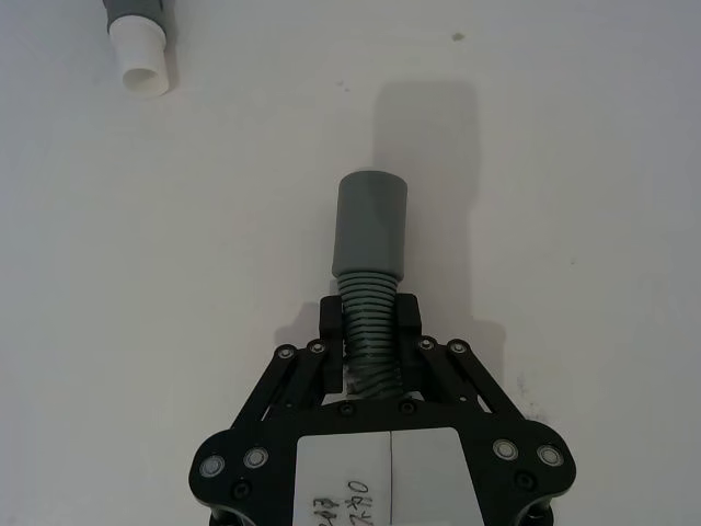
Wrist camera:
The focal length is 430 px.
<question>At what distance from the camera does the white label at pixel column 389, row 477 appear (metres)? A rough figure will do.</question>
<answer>0.10 metres.</answer>
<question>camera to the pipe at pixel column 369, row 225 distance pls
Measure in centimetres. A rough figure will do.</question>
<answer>17 centimetres.</answer>
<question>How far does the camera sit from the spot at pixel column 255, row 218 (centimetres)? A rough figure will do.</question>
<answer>19 centimetres.</answer>
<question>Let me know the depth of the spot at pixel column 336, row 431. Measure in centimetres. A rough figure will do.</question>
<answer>12 centimetres.</answer>
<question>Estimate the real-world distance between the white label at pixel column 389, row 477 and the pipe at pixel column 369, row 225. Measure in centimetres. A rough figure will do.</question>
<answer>10 centimetres.</answer>
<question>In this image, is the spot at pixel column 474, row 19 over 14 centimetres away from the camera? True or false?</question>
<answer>True.</answer>
